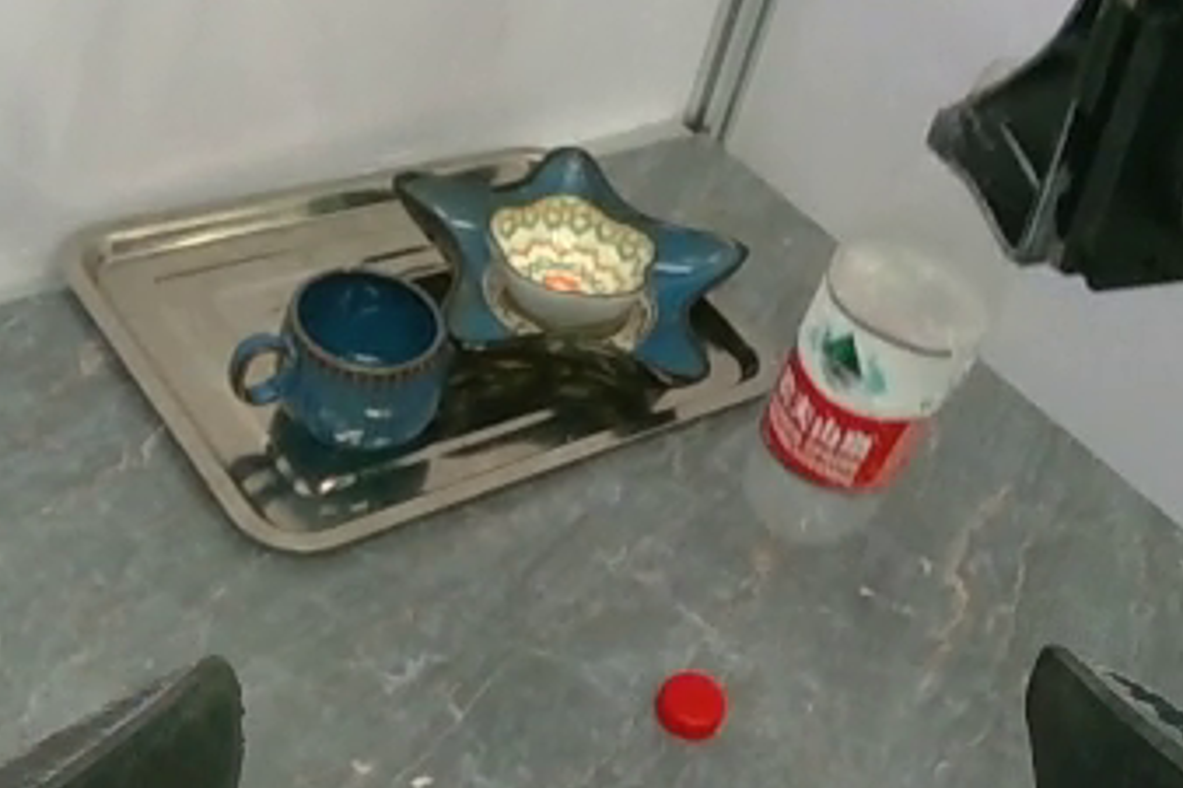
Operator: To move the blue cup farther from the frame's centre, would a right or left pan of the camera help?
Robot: right
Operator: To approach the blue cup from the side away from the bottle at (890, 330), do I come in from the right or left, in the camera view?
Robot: left
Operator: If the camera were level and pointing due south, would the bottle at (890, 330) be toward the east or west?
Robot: west
